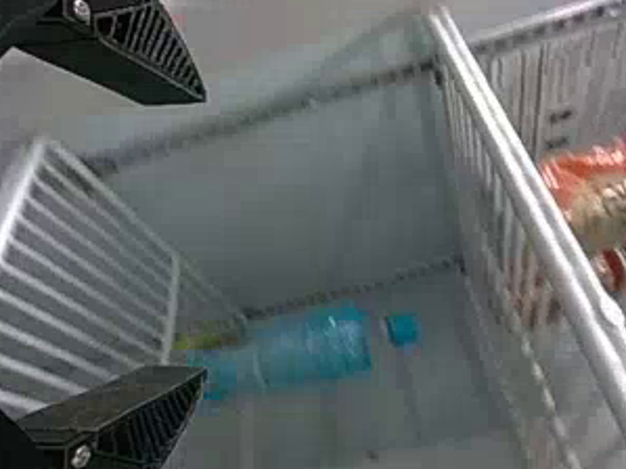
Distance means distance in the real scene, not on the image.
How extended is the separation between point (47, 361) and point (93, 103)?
17.2cm

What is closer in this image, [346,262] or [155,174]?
[155,174]

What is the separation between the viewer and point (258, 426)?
1.762ft

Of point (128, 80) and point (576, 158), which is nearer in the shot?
point (128, 80)

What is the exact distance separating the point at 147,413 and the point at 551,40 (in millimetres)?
344

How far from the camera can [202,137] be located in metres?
0.36

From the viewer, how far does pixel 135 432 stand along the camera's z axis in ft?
0.43

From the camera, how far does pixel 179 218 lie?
16.95 inches

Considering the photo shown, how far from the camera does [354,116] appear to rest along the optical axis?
0.36m

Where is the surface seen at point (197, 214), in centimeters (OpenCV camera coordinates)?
(-10.3, -1.8, 43.0)

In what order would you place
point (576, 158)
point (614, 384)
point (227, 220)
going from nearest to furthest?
point (614, 384), point (576, 158), point (227, 220)

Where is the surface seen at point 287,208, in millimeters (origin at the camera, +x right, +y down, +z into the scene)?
(-22, -25, 436)

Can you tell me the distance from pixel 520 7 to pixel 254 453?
0.51m

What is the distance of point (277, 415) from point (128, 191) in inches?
11.99

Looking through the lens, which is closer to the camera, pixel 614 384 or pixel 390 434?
pixel 614 384

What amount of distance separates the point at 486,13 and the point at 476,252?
193 mm

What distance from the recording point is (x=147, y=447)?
136 mm

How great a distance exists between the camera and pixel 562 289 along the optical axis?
0.15 m

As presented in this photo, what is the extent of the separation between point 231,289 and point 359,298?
0.15 m

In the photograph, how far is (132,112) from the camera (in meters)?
0.34

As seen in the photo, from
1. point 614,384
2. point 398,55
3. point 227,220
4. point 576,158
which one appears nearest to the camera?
point 614,384

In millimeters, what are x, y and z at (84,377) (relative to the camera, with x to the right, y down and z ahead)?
(-150, 95, 322)

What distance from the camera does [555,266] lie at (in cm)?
15.6
